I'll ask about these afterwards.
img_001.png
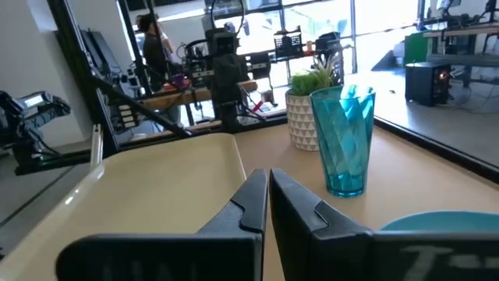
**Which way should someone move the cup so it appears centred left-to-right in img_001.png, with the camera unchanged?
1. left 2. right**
1

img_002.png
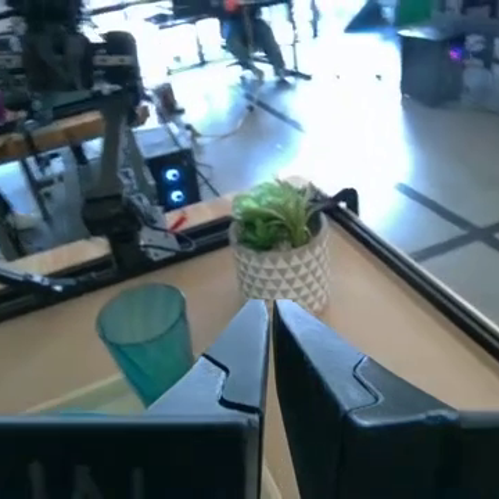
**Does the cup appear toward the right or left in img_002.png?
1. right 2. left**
2

